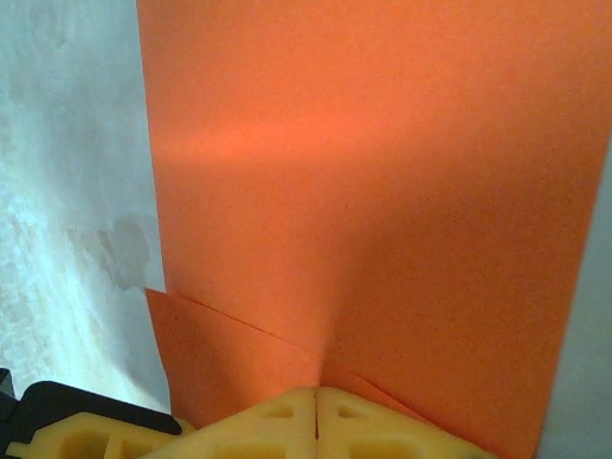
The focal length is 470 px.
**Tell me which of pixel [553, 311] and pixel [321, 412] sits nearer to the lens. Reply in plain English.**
Of pixel [553, 311] and pixel [321, 412], nearest the camera position is pixel [553, 311].

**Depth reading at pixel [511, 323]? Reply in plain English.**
Along the camera's viewing axis, pixel [511, 323] is 62 millimetres out.

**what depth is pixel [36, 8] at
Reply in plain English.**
The scene depth at pixel [36, 8] is 171 millimetres.

